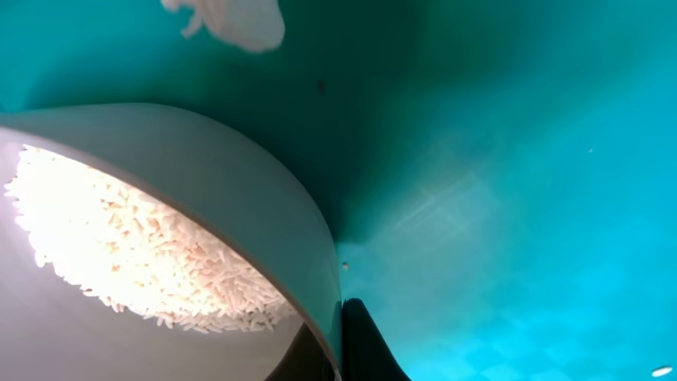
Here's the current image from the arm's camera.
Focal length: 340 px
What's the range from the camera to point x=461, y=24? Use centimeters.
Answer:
7.4
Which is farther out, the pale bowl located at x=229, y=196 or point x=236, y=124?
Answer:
point x=236, y=124
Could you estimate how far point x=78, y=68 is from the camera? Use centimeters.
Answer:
9.4
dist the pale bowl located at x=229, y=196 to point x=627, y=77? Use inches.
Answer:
3.5
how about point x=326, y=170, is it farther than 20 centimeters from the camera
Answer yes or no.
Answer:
No.
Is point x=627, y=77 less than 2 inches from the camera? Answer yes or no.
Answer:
No.
